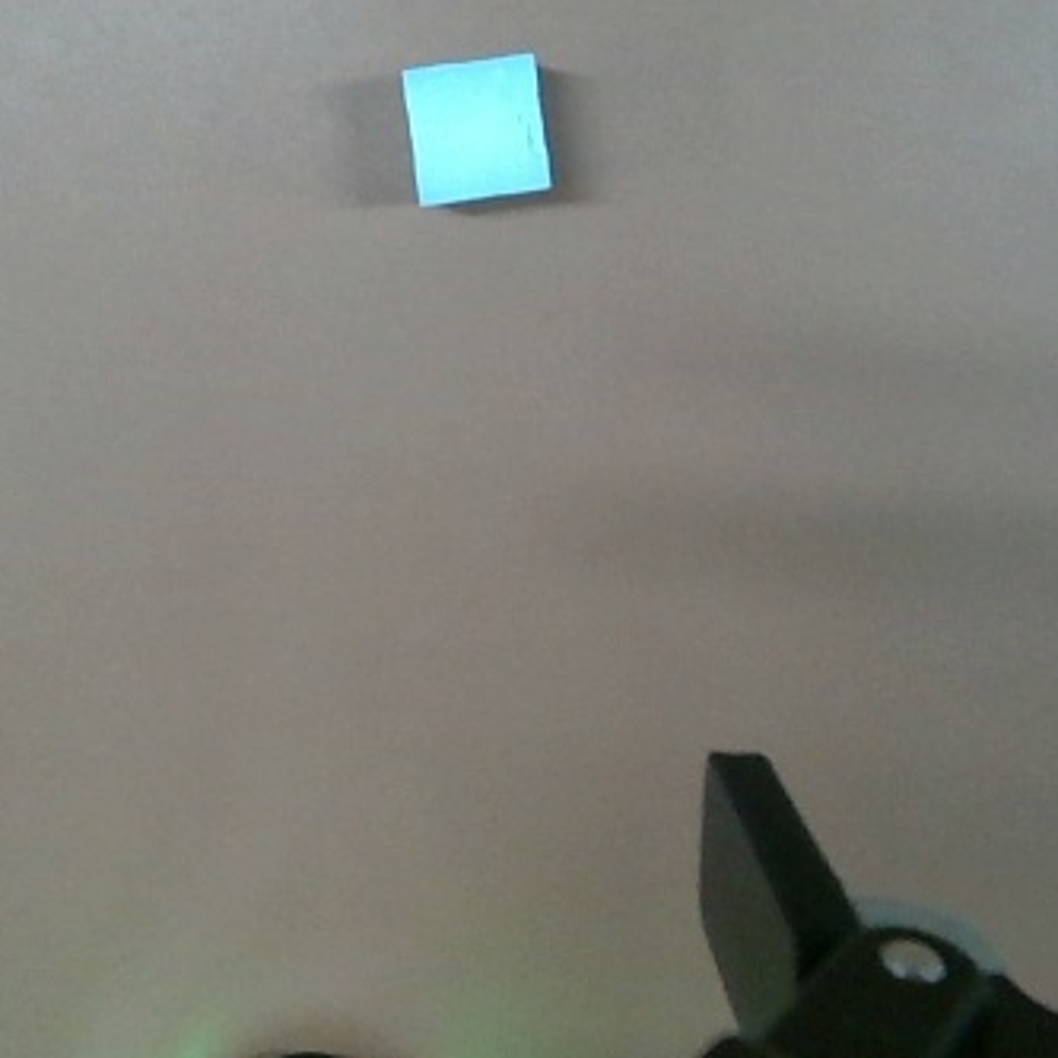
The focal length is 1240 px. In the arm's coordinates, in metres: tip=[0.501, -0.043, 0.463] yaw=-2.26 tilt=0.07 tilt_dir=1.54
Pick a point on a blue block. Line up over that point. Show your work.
Blue block: pixel (478, 112)
Going straight down, the gripper lands at: (450, 360)
Gap right in the picture: about 0.016 m
Gap up in the picture: about 0.118 m
Picture right, in the arm's axes = (cos(yaw), sin(yaw)) = (cos(-2.26), sin(-2.26)) = (-0.636, -0.772)
Picture up, in the arm's axes = (-sin(yaw), cos(yaw)) = (0.772, -0.636)
Move = gap right * picture right + gap up * picture up = 0.016 * (-0.636, -0.772) + 0.118 * (0.772, -0.636) = (0.081, -0.087) m
Goal = tip + move = (0.501, -0.043) + (0.081, -0.087) = (0.582, -0.130) m
Length of the move = sqrt(0.081^2 + (-0.087)^2) = 0.119 m
Lined up to begin with (within 0.02 m)? 0.119 >= 0.02, so no
